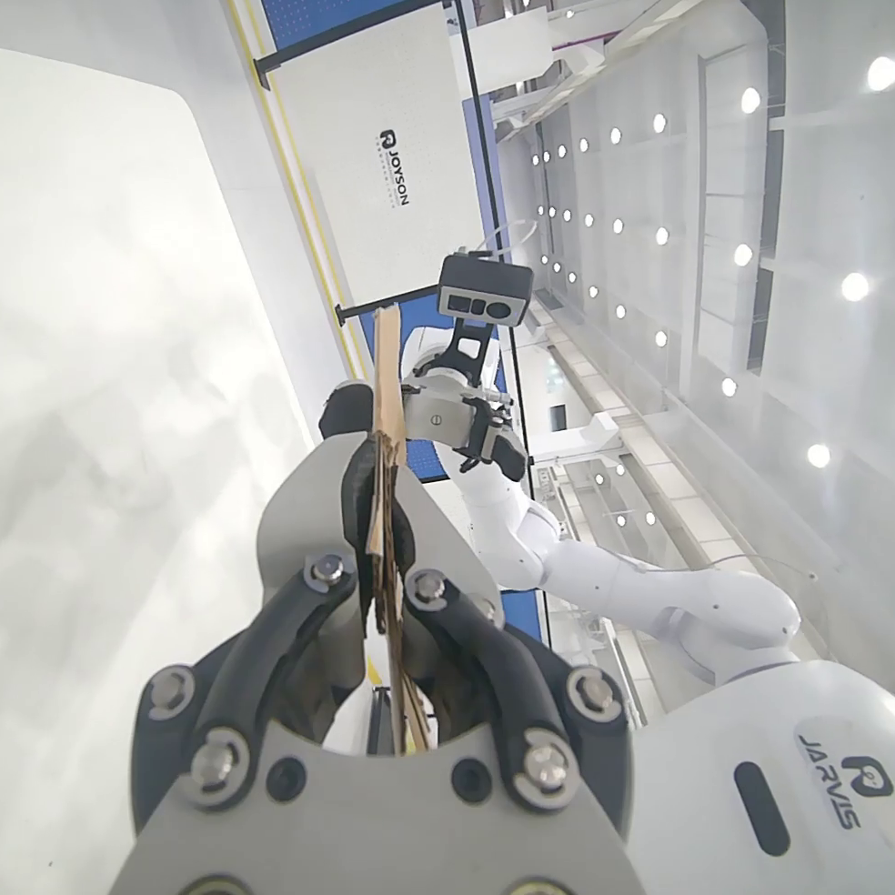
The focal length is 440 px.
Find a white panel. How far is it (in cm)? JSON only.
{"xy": [377, 168], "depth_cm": 257.4}
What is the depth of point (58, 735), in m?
0.246
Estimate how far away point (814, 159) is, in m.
3.138
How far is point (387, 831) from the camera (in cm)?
5.2
